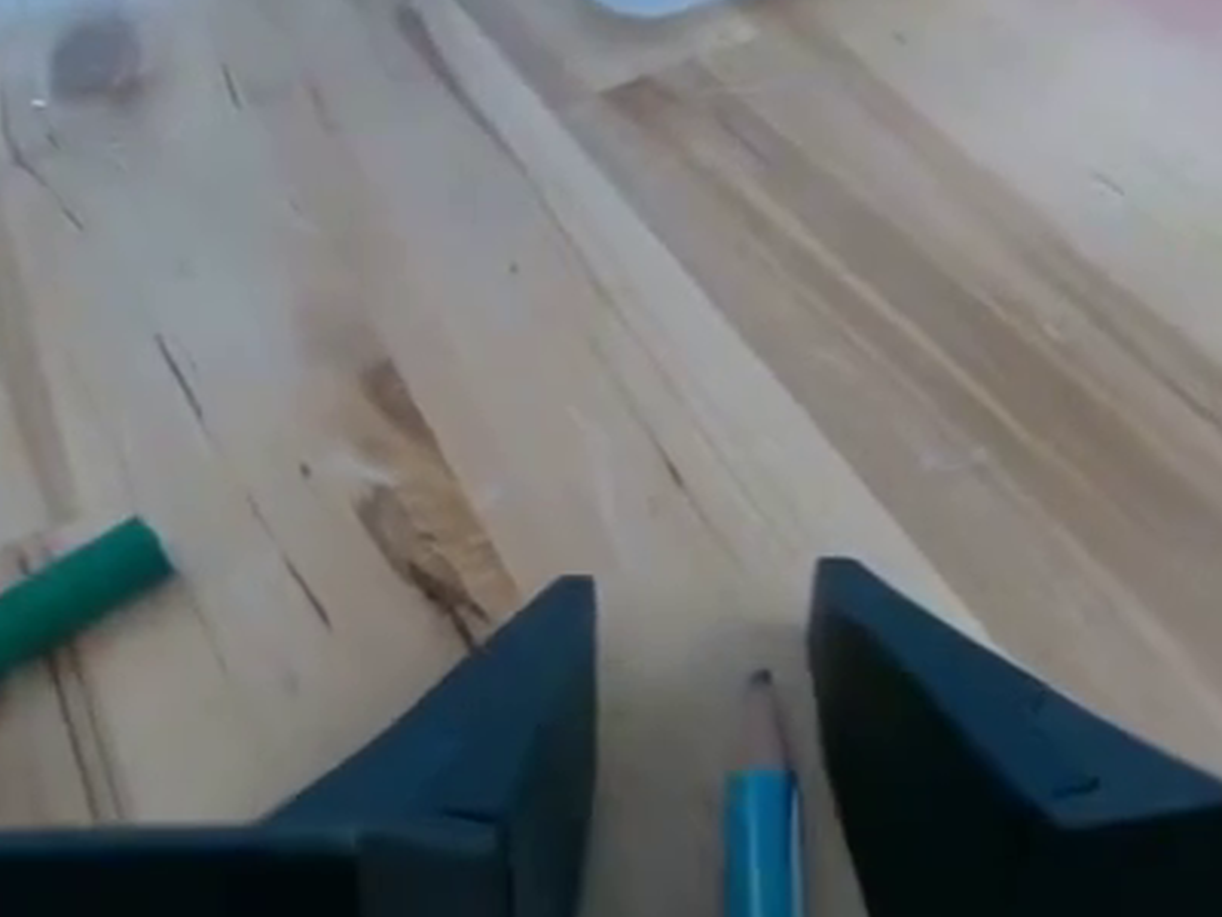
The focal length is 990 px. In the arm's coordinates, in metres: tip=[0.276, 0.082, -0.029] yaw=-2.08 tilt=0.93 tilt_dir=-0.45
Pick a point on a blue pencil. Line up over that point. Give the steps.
Blue pencil: pixel (765, 869)
Going straight down, the gripper lands at: (705, 611)
Gap right in the image ≈ 0.004 m
Gap up in the image ≈ -0.026 m
Image right, in the arm's axes = (cos(yaw), sin(yaw)) = (cos(-2.08), sin(-2.08)) = (-0.487, -0.873)
Image up, in the arm's axes = (-sin(yaw), cos(yaw)) = (0.873, -0.487)
Move = gap right * image right + gap up * image up = 0.004 * (-0.487, -0.873) + (-0.026) * (0.873, -0.487) = (-0.025, 0.009) m
Goal = tip + move = (0.276, 0.082) + (-0.025, 0.009) = (0.251, 0.091) m
Length of the move = sqrt((-0.025)^2 + 0.009^2) = 0.027 m
Lined up before moving (within 0.02 m)? 0.027 >= 0.02, so no
